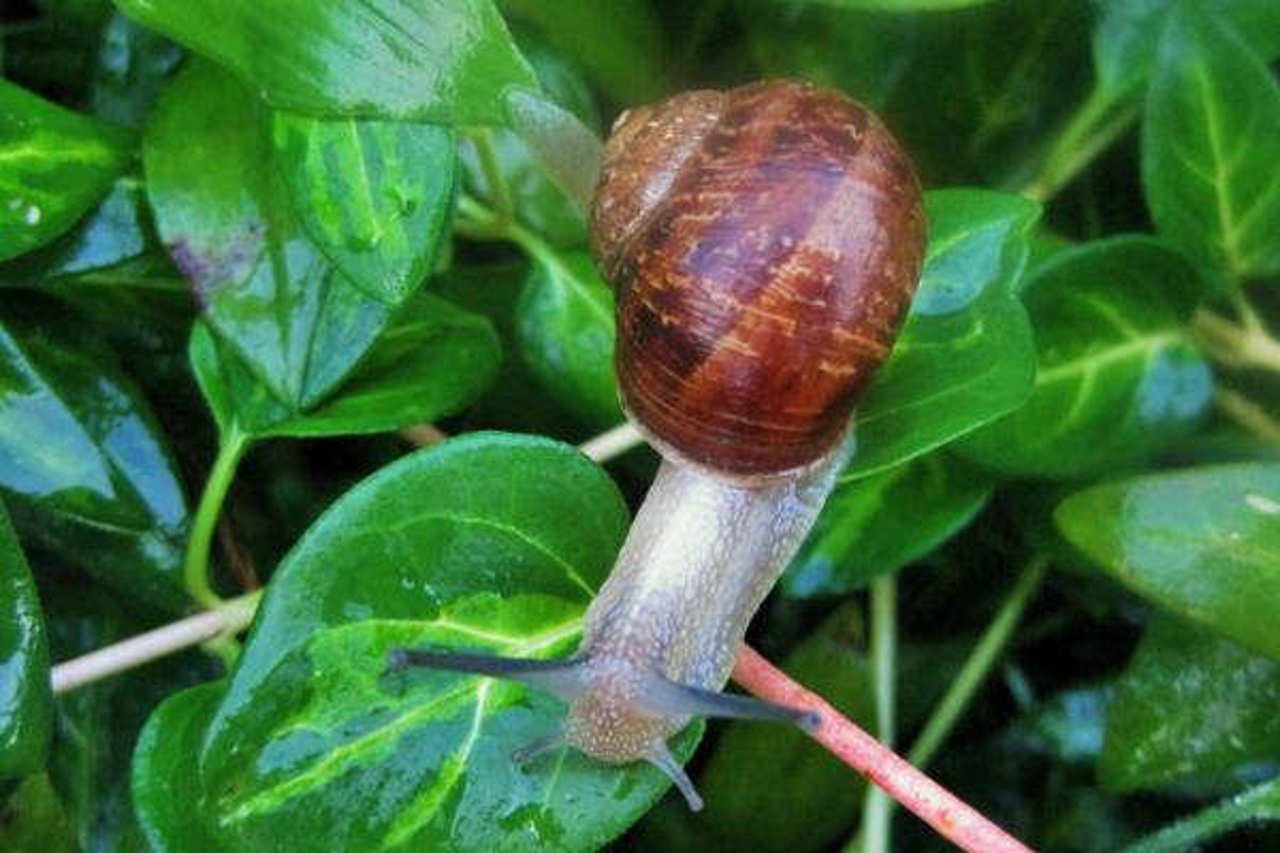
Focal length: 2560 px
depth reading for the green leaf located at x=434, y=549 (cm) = 19
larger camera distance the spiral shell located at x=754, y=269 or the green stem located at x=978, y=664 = green stem
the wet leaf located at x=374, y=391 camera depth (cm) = 21
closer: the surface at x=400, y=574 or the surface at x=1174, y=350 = surface at x=400, y=574
